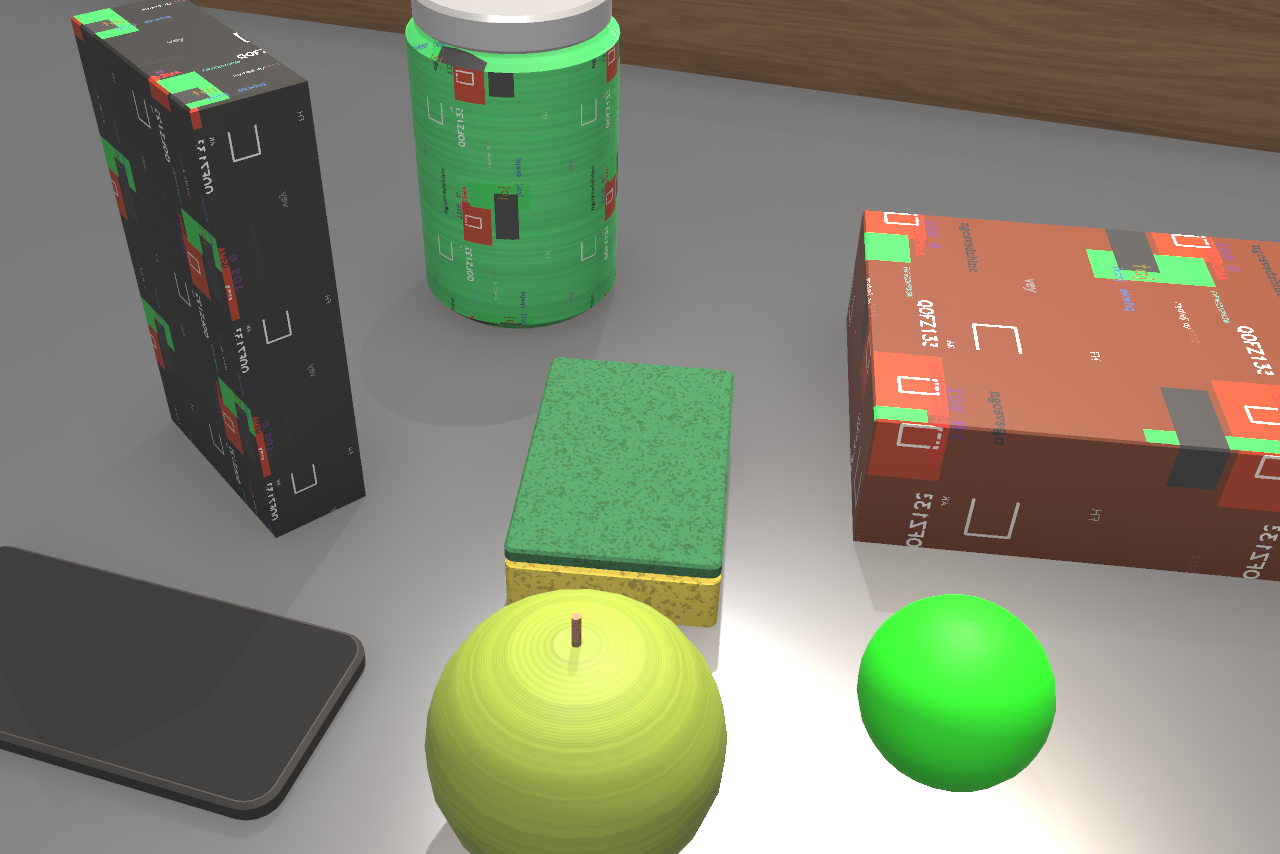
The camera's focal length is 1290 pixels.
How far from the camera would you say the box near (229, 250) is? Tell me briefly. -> I'd estimate 39.0 cm.
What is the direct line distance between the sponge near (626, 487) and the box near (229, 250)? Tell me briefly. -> About 15.0 cm.
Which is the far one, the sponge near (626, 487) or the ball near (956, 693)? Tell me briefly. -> The sponge is further away.
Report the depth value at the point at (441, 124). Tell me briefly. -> That's 51.4 cm.
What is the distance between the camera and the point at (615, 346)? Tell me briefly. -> About 56.2 cm.
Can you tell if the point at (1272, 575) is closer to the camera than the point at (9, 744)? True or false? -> False.
